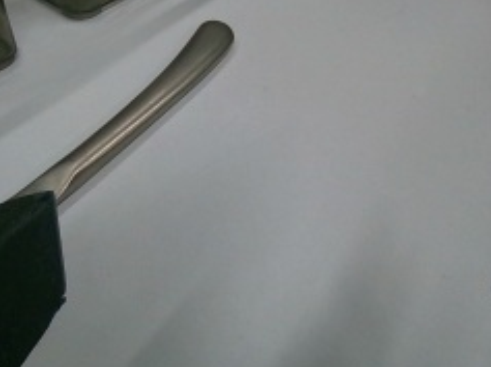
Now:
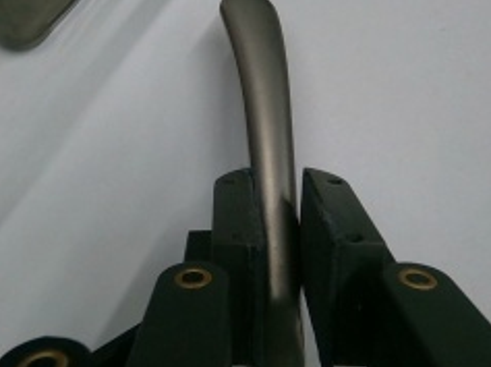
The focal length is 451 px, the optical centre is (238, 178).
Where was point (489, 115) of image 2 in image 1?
[421, 126]
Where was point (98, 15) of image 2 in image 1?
[139, 10]
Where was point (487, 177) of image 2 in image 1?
[409, 164]
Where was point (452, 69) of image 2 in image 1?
[399, 93]
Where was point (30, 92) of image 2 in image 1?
[75, 45]
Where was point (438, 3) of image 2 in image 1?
[399, 51]
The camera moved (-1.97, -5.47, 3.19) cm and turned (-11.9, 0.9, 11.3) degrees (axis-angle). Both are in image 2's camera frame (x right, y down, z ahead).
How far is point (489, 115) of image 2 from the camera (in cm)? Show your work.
Match in image 1: (421, 126)
Lens distortion: small
Without the rotation = (421, 126) rotated by (11.9, -0.9, -11.3) degrees = (399, -8)
Disparity in y = -8 - 115 = -123 px
Pixels from centre = -8 - 178 = -186 px
Depth = (focal length * move down - pixels from centre * move ahead) / disparity = (451 * (-5.47) - (-186) * 3.19) / (-123) = (-2466.97 - (-593.34)) / (-123) = -1873.63 / (-123) = 15.2 cm
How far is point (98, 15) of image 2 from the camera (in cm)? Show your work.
Match in image 1: (139, 10)
Lens distortion: small
Without the rotation = (139, 10) rotated by (11.9, -0.9, -11.3) degrees = (77, -81)
Disparity in y = -81 - 15 = -96 px
Pixels from centre = -81 - 178 = -259 px
Depth = (focal length * move down - pixels from centre * move ahead) / disparity = (451 * (-5.47) - (-259) * 3.19) / (-96) = (-2466.97 - (-826.21)) / (-96) = -1640.76 / (-96) = 17.1 cm
